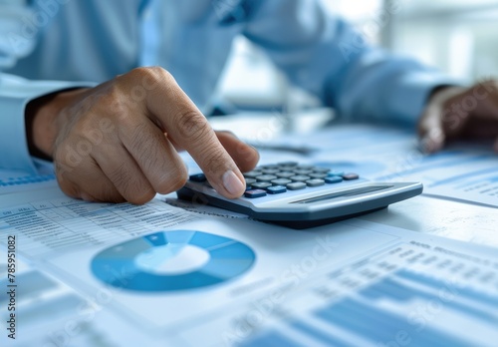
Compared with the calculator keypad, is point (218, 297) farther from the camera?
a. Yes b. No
b.
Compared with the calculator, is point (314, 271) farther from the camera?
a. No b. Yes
a.
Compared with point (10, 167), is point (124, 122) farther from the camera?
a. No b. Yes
a.
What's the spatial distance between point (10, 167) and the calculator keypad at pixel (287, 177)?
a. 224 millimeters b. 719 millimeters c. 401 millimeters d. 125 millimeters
a.
